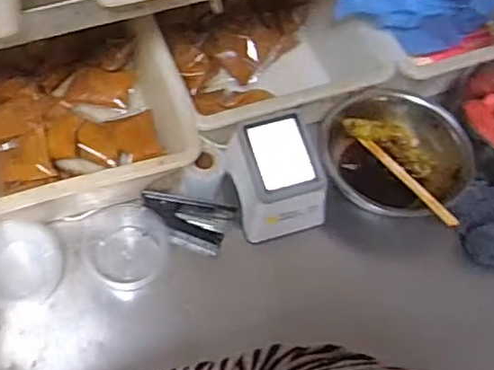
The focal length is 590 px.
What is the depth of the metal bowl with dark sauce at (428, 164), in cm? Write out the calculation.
Edge pixels: (319, 152), (473, 153)
Real size ≈ 20.0 cm
Size in the image = √((473 − 319)² + (153 − 152)²) = 154 px
Distance = focal length × real size / size in the image = 590 × 20.0 / 154 = 76.6 cm
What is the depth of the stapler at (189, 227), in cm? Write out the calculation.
Edge pixels: (142, 199), (235, 218)
Real size ≈ 11.7 cm
Size in the image = √((235 − 142)² + (218 − 199)²) = 95 px
Distance = focal length × real size / size in the image = 590 × 11.7 / 95 = 72.7 cm
